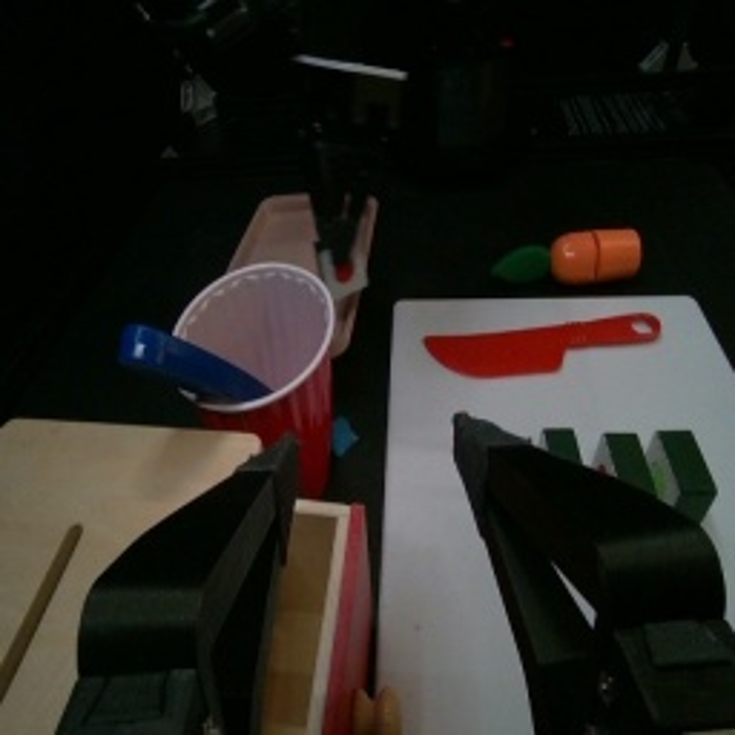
Q1. Quick one: depth of the wooden box at [87, 549] in centimeters?
A1. around 17.8 cm

Q2. I need to know: is point [193, 412] nearer the camera than the red cup at [265, 360] is? Return a boolean.
A2. false

Q3. Quick sanity check: point [590, 478] more than 7 cm out from the camera? Return a boolean.
A3. true

